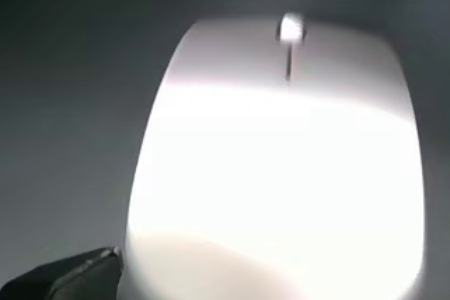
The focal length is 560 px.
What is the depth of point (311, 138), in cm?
10.5
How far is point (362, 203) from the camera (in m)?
0.10
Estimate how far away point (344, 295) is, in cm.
9.4
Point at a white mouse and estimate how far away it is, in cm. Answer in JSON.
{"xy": [275, 212], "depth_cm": 9.8}
